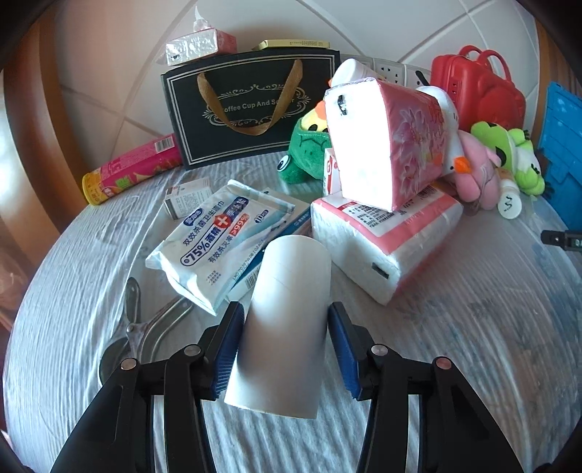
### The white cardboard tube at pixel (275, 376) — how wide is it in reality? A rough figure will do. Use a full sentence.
From the image, the width of the white cardboard tube at pixel (275, 376) is estimated at 0.04 m.

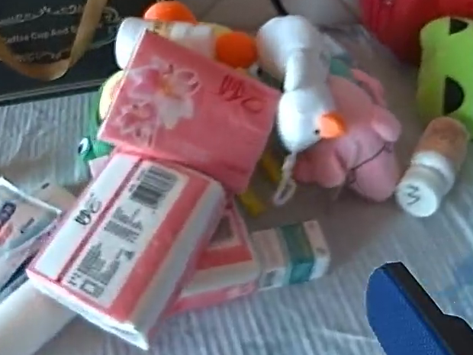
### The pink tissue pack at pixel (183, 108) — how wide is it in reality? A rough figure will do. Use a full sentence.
From the image, the width of the pink tissue pack at pixel (183, 108) is estimated at 0.08 m.

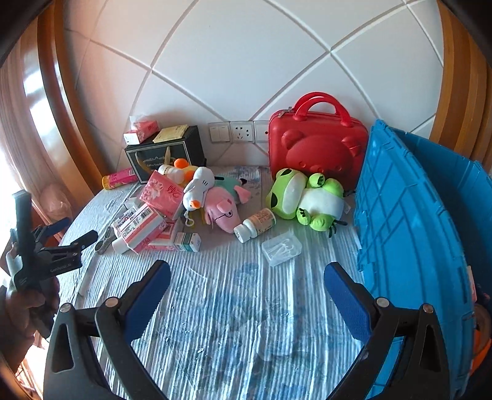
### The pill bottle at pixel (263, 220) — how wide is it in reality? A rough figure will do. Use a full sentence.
From the image, the width of the pill bottle at pixel (263, 220) is estimated at 0.05 m.

